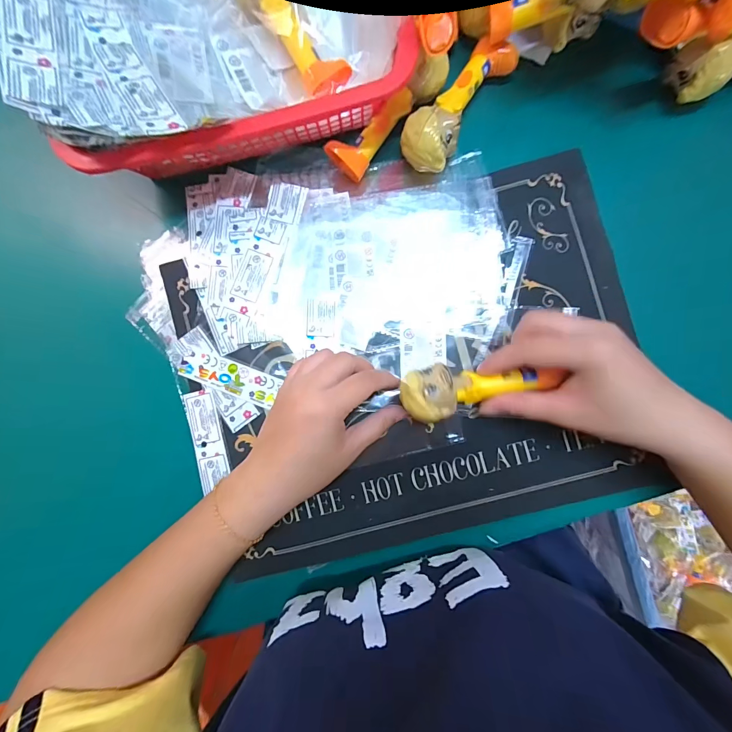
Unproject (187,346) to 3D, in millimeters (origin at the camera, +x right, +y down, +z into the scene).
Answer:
(-165, -18, 313)

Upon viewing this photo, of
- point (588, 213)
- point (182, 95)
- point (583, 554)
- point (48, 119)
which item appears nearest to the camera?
point (48, 119)

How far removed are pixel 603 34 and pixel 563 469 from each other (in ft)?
1.225

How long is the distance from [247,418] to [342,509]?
0.117m

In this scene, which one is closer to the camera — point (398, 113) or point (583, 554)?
point (398, 113)

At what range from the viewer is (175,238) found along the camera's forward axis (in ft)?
1.055

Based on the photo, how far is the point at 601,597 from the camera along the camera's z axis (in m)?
0.312

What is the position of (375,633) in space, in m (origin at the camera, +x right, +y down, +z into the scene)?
(0.006, 0.167, 0.213)

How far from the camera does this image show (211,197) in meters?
0.317

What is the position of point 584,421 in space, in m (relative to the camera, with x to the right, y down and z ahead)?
(0.145, 0.037, 0.225)

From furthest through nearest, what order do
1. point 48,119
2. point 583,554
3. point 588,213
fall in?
point 583,554, point 588,213, point 48,119

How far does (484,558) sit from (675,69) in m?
0.422

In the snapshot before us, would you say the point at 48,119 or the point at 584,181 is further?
the point at 584,181

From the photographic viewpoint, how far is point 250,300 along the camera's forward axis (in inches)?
11.94

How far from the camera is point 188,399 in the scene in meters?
0.312

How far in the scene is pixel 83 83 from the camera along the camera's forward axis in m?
0.246

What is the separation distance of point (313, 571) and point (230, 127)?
0.367 metres

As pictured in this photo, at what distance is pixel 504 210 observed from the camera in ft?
0.986

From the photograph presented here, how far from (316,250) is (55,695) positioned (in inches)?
14.51

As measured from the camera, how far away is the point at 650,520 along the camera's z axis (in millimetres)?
632

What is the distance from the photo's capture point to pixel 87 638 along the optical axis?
25.2cm

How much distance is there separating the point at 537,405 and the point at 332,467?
0.158m

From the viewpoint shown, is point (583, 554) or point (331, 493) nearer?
point (331, 493)
